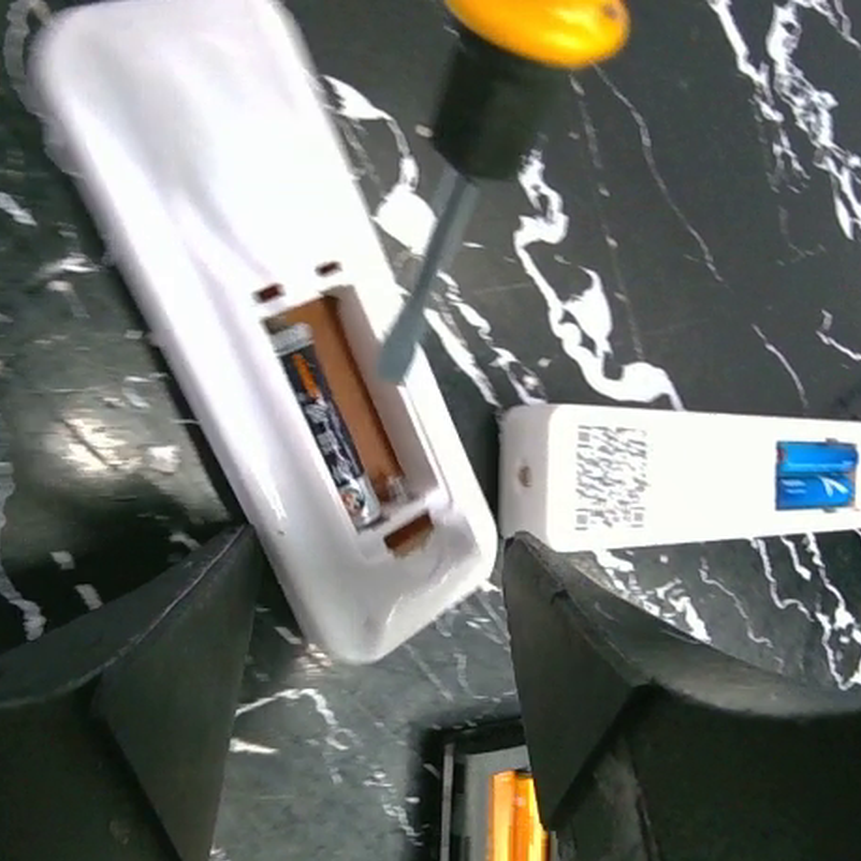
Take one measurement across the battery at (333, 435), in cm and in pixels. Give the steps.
True size ≈ 4.2 cm
Endpoints: (288, 328), (371, 523)
Size in the image = √((371 − 288)² + (523 − 328)²) = 212 px
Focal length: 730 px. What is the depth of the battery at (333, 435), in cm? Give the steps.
Depth = focal length × true size / size in the image = 730 × 4.2 / 212 = 14.5 cm
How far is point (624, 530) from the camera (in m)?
0.182
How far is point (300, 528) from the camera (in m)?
0.142
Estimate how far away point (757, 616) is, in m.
0.245
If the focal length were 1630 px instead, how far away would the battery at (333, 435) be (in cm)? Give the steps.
Depth = focal length × true size / size in the image = 1630 × 4.2 / 212 = 32.3 cm
